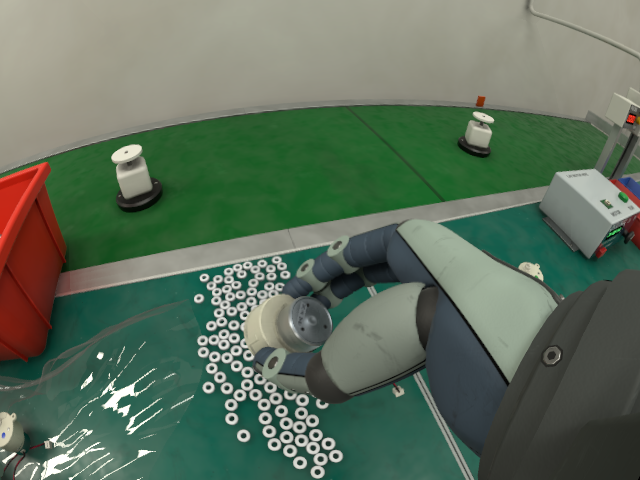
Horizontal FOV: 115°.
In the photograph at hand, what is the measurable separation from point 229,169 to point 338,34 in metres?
0.502

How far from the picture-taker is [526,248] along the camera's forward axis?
1.270 feet

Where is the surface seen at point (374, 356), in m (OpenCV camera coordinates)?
(0.014, 0.030, 0.079)

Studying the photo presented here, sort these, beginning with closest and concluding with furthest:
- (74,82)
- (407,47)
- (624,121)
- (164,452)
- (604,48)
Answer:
1. (164,452)
2. (624,121)
3. (74,82)
4. (407,47)
5. (604,48)

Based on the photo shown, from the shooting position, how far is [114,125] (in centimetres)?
66.3

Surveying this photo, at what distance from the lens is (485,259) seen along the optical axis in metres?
0.079

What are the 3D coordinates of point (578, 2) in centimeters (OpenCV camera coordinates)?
(105.6, -97.0, 73.5)

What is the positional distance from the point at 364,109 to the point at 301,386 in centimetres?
72.6

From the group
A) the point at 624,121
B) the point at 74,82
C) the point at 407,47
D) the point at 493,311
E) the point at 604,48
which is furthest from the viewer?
the point at 604,48

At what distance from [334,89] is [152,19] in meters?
0.509

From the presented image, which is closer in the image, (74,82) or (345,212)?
(345,212)

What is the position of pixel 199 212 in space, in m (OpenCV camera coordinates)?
(-0.162, -0.037, 0.409)

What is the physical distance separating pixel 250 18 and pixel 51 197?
0.573m

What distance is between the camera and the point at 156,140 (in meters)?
0.567

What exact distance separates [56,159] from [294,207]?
57.4 centimetres

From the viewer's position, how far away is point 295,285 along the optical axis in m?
0.157

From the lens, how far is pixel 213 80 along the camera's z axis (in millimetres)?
689

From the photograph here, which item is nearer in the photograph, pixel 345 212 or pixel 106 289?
pixel 106 289

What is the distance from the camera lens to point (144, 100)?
65.5cm

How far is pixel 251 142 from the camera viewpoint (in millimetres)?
560

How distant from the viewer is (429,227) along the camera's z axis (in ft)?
0.342

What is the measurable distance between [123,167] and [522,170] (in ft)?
2.386

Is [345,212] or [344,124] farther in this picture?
[344,124]
